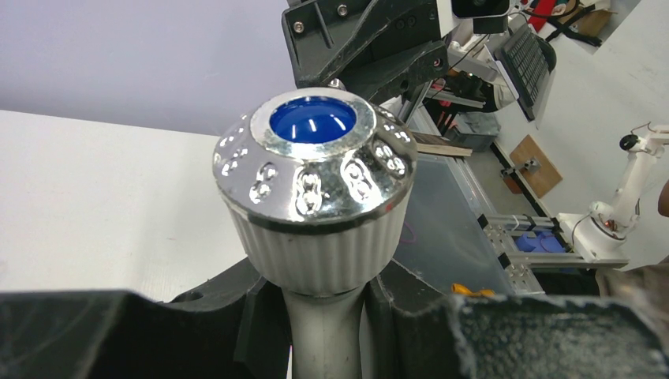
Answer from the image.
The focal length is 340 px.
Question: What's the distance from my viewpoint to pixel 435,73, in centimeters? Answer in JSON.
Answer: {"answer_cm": 24.4}

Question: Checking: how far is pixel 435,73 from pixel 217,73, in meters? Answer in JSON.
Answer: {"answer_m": 0.645}

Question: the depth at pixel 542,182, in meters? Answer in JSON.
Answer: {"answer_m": 2.487}

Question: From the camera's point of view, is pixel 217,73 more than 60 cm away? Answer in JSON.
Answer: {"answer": true}

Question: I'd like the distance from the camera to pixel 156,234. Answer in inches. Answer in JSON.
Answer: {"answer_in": 23.6}

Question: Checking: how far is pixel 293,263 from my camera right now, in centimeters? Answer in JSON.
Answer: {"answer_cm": 6.3}

